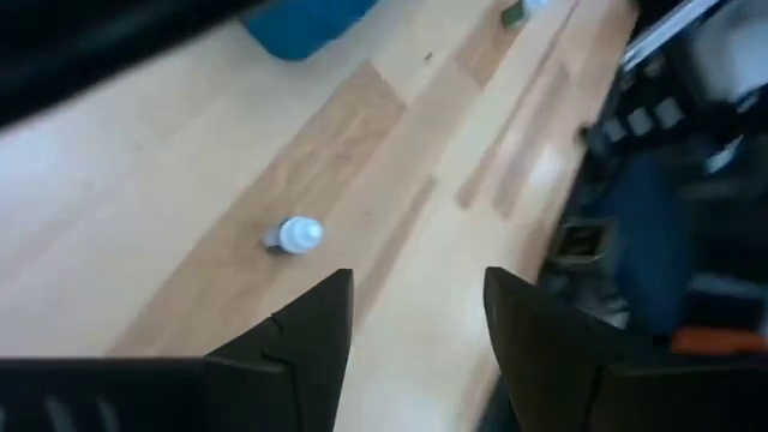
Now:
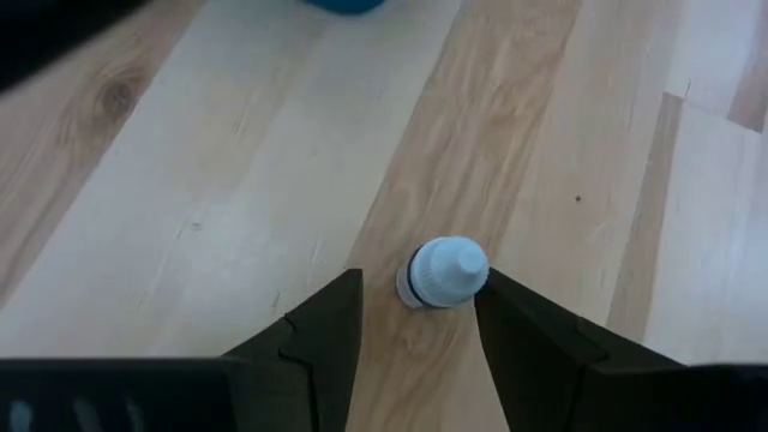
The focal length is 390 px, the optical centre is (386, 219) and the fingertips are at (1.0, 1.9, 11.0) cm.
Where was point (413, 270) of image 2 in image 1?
[282, 229]
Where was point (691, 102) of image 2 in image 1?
[441, 183]
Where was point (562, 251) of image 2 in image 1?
[351, 239]
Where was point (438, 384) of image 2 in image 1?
[264, 290]
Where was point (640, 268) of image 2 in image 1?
[387, 261]
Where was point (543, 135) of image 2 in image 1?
[362, 173]
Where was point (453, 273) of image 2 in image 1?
[304, 235]
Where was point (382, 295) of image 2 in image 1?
[246, 231]
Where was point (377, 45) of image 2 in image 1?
[290, 85]
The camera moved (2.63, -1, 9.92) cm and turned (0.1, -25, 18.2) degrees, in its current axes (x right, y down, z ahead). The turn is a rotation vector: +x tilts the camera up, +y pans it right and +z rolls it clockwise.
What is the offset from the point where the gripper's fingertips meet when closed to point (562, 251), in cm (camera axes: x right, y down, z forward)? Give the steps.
In image 1: (351, 239)
Lens distortion: small
With the camera's turn undone = (351, 239) rotated by (-0.1, 25, -18.2) degrees = (533, 223)
Parallax in x = 533 − 562 = -29 px
Pixels from centre = 533 − 386 = 147 px
Depth = (focal length × move right − pixels from centre × move ahead) ÷ parallax = (390 × 2.63 − 147 × 9.92) ÷ (-29) = (1025.7 − 1458.24) ÷ (-29) = -432.54 ÷ (-29) = 14.9 cm
Right of the camera = (x − centre x) × depth ÷ focal length = (562 − 386) × 14.9 ÷ 390 = 6.7 cm
Down from the camera = (y − centre y) × depth ÷ focal length = (251 − 219) × 14.9 ÷ 390 = 1.2 cm
From the fingertips = (right, down, depth) − fingertips = (6.7, 1.2, 14.9) − (1.0, 1.9, 11.0) = (5.7, -0.7, 3.9) cm
Between the fingers? no
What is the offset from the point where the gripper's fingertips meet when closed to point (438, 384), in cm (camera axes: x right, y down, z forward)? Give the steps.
In image 1: (264, 290)
Lens distortion: small
With the camera's turn undone = (264, 290) rotated by (-0.1, 25, -18.2) degrees = (463, 296)
Parallax in y = 296 − 384 = -88 px
Pixels from centre = 296 − 219 = 77 px
Depth = (focal length × move down − pixels from centre × move ahead) ÷ parallax = (390 × (-1) − 77 × 9.92) ÷ (-88) = (-390 − 763.84) ÷ (-88) = -1153.84 ÷ (-88) = 13.1 cm
Right of the camera = (x − centre x) × depth ÷ focal length = (438 − 386) × 13.1 ÷ 390 = 1.7 cm
Down from the camera = (y − centre y) × depth ÷ focal length = (384 − 219) × 13.1 ÷ 390 = 5.5 cm
From the fingertips = (right, down, depth) − fingertips = (1.7, 5.5, 13.1) − (1.0, 1.9, 11.0) = (0.7, 3.6, 2.1) cm
Between the fingers? no
